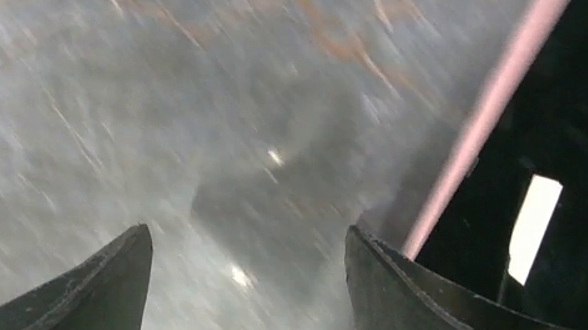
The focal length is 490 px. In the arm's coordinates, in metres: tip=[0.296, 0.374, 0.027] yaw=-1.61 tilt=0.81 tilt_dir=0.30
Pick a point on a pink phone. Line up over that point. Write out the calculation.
Pink phone: at (568, 95)
Where the gripper would land: (263, 227)
Gap right in the picture ≈ 0.084 m
Gap up in the picture ≈ 0.042 m
Picture right, in the arm's axes = (cos(yaw), sin(yaw)) = (cos(-1.61), sin(-1.61)) = (-0.039, -0.999)
Picture up, in the arm's axes = (-sin(yaw), cos(yaw)) = (0.999, -0.039)
Move = gap right * picture right + gap up * picture up = 0.084 * (-0.039, -0.999) + 0.042 * (0.999, -0.039) = (0.039, -0.086) m
Target = tip + move = (0.296, 0.374) + (0.039, -0.086) = (0.335, 0.288) m
Distance to move = sqrt(0.039^2 + (-0.086)^2) = 0.094 m
Lined up before the move (within 0.02 m)? 0.094 >= 0.02, so no
